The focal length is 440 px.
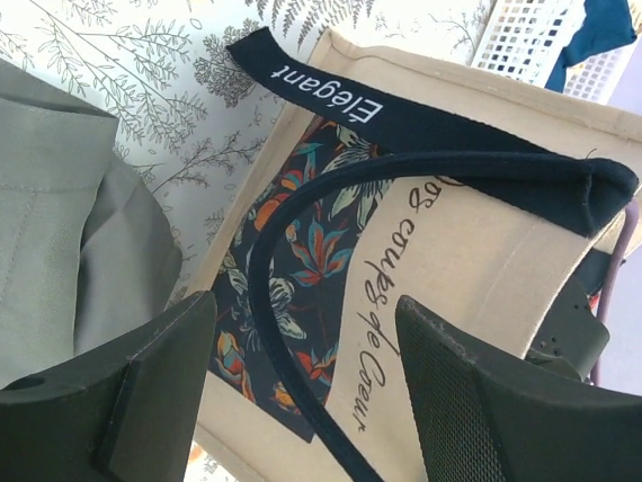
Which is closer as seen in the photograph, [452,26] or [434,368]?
[434,368]

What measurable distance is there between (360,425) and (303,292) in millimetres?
81

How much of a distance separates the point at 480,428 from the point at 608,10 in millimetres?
668

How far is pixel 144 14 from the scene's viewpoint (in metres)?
0.244

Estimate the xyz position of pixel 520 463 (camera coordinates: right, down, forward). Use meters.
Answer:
(0.028, 0.031, 0.062)

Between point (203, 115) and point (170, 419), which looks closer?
point (170, 419)

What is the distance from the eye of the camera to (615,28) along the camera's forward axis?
1.931ft

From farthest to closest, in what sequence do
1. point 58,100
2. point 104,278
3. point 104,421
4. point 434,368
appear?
point 104,278, point 58,100, point 434,368, point 104,421

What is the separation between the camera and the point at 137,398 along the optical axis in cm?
8.2

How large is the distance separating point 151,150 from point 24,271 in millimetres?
107

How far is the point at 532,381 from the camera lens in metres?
0.074

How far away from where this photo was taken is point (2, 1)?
196mm

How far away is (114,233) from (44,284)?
47 mm

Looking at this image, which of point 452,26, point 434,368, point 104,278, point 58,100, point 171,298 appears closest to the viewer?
point 434,368

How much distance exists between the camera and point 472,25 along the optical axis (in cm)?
51.5

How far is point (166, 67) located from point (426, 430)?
0.251 m

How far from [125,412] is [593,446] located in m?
0.071

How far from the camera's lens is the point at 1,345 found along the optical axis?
222 mm

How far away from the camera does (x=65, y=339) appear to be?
250 mm

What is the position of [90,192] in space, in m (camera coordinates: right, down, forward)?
(-0.127, -0.027, 0.237)

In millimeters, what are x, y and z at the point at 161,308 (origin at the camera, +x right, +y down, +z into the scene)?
(-114, 48, 312)

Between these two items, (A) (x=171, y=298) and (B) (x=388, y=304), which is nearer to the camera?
(B) (x=388, y=304)

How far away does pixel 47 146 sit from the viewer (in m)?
0.204
